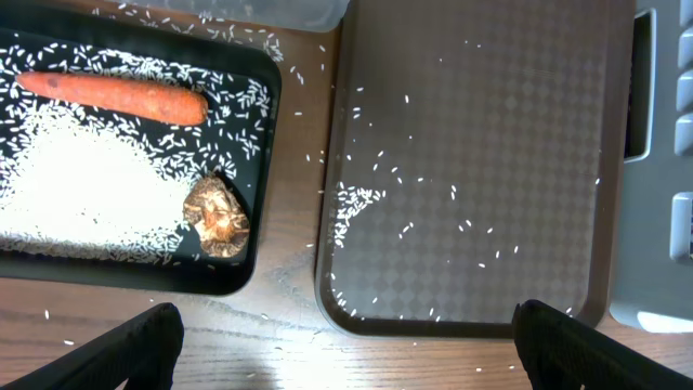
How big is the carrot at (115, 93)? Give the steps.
True size ≈ 13.9 cm
Endpoints: (19, 75), (206, 111)
Apparent size = √((206 − 19)² + (111 − 75)²) = 190 px
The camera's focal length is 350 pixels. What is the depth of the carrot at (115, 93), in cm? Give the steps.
Depth = focal length × true size ÷ apparent size = 350 × 13.9 ÷ 190 = 25.6 cm
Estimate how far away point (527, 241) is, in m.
0.35
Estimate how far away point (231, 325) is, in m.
0.30
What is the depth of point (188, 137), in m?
0.29
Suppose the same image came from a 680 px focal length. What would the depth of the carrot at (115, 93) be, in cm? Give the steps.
Depth = focal length × true size ÷ apparent size = 680 × 13.9 ÷ 190 = 49.7 cm
